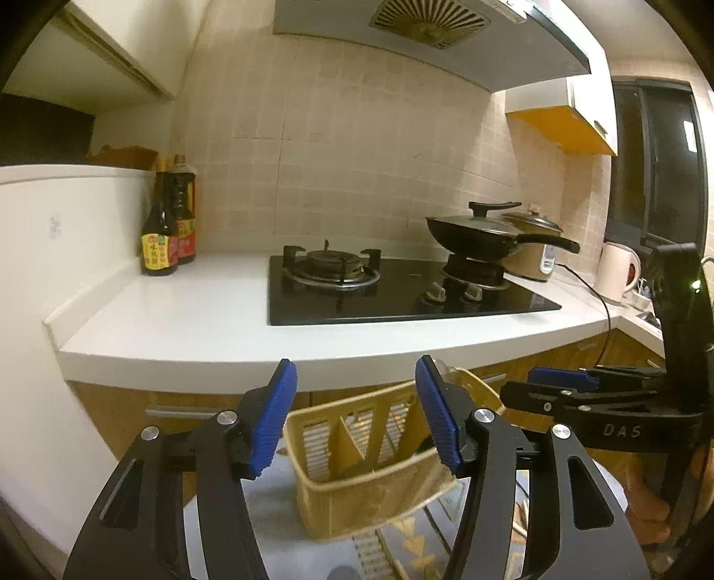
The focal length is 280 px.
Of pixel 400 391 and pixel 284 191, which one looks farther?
pixel 284 191

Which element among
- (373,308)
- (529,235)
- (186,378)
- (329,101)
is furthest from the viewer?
(329,101)

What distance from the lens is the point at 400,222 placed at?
91.2cm

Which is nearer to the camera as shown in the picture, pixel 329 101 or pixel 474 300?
pixel 474 300

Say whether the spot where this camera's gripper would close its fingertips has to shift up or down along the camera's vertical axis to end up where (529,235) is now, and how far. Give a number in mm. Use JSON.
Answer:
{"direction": "up", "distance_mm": 174}

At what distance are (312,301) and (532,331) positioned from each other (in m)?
0.418

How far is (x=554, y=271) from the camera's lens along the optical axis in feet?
3.721

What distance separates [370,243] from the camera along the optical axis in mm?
908

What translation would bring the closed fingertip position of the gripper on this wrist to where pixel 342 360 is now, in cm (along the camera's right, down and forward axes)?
(-1.7, 4.3, 19.4)

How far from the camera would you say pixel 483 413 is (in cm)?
7.5

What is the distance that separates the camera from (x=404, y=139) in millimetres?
804

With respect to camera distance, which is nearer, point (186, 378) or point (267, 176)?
point (186, 378)

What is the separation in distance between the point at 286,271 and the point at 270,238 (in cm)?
27.5

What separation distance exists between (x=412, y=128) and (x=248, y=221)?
62.1 cm

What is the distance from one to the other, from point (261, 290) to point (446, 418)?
470mm

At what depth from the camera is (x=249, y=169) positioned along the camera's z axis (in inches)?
27.85

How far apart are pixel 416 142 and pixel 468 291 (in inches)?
22.89

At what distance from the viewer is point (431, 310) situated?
0.475 metres

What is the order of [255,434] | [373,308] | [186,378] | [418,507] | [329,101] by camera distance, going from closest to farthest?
[255,434] < [418,507] < [186,378] < [373,308] < [329,101]

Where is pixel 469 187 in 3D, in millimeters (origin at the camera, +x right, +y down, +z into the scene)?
(431, -419, 937)

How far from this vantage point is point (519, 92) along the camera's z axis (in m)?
0.758

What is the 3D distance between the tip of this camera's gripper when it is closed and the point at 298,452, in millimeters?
120

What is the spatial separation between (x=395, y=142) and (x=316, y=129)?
0.865 ft

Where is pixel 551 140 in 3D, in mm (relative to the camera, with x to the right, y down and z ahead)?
(975, -781, 949)

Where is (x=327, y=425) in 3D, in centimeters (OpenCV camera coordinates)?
(-2.5, 10.8, 20.9)

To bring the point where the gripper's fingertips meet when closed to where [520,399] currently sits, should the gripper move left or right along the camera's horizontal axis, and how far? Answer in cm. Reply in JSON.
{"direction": "right", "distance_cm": 10.3}

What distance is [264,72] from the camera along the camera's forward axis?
1.954 ft
